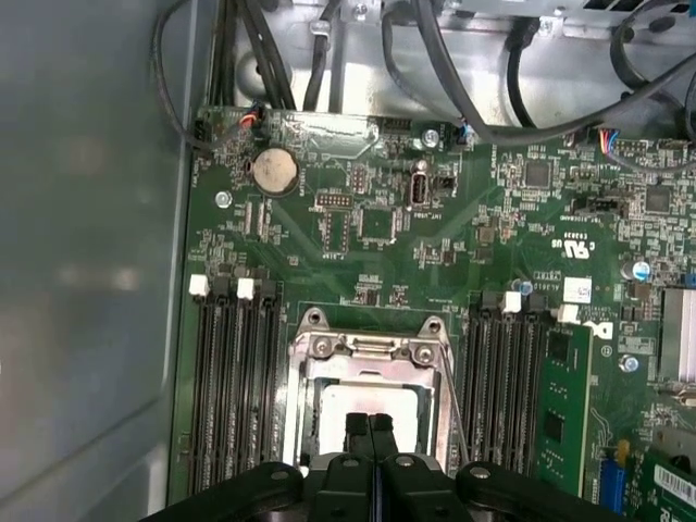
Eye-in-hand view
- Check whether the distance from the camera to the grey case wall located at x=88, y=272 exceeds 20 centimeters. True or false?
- false
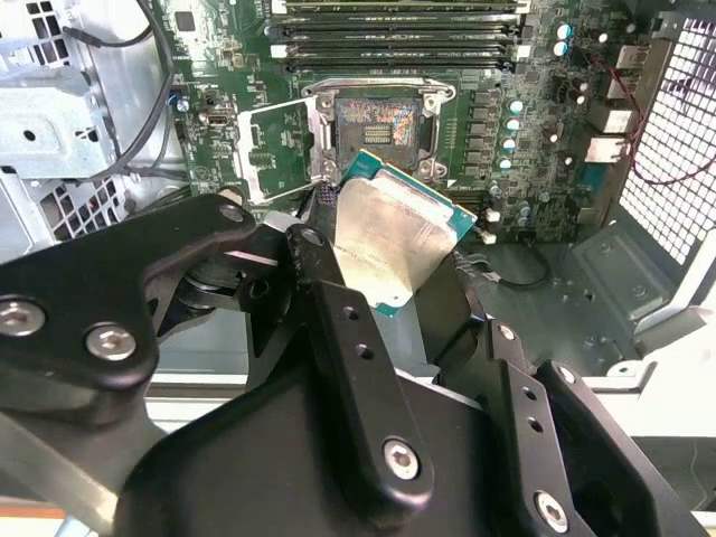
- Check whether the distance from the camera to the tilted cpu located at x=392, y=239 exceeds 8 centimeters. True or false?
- true
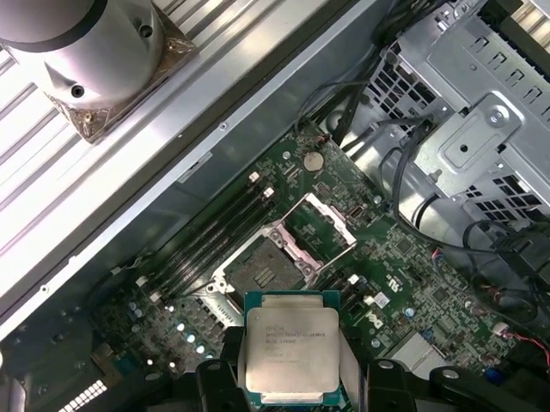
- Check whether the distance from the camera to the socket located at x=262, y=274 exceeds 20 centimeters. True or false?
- true
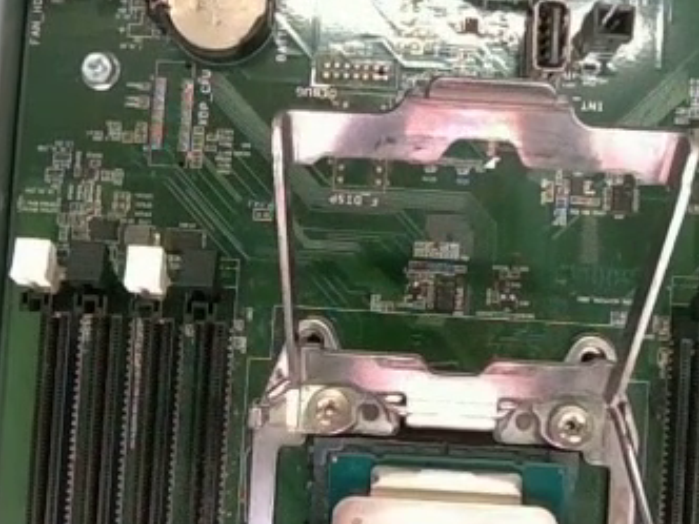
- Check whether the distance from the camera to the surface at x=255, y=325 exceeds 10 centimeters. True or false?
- true
